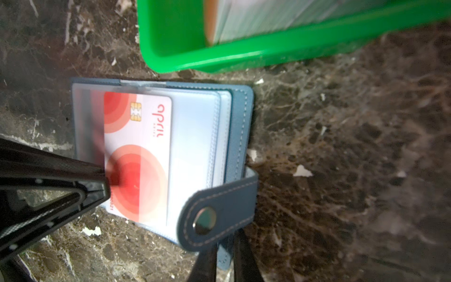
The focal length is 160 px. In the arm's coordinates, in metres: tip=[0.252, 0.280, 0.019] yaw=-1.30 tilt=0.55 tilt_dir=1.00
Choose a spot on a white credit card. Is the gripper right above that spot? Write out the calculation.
White credit card: at (136, 151)
Spot straight below the gripper: (229, 228)
Offset right in the picture ≈ -0.062 m
Offset up in the picture ≈ 0.045 m
Picture right, in the arm's axes = (cos(yaw), sin(yaw)) = (cos(-1.30), sin(-1.30)) = (0.267, -0.964)
Picture up, in the arm's axes = (-sin(yaw), cos(yaw)) = (0.964, 0.267)
Move = offset right * picture right + offset up * picture up = -0.062 * (0.267, -0.964) + 0.045 * (0.964, 0.267) = (0.027, 0.072) m
New position = tip + move = (0.252, 0.280) + (0.027, 0.072) = (0.279, 0.352) m
Length of the move = sqrt(0.027^2 + 0.072^2) = 0.077 m
Lined up (within 0.02 m)? 0.077 >= 0.02, so no
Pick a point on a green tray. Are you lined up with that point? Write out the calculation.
Green tray: at (195, 58)
Spot straight below the gripper: (229, 228)
Offset right in the picture ≈ 0.004 m
Offset up in the picture ≈ 0.082 m
Picture right, in the arm's axes = (cos(yaw), sin(yaw)) = (cos(-1.30), sin(-1.30)) = (0.267, -0.964)
Picture up, in the arm's axes = (-sin(yaw), cos(yaw)) = (0.964, 0.267)
Move = offset right * picture right + offset up * picture up = 0.004 * (0.267, -0.964) + 0.082 * (0.964, 0.267) = (0.080, 0.018) m
New position = tip + move = (0.252, 0.280) + (0.080, 0.018) = (0.332, 0.298) m
Length of the move = sqrt(0.080^2 + 0.018^2) = 0.082 m
Lined up (within 0.02 m)? 0.082 >= 0.02, so no
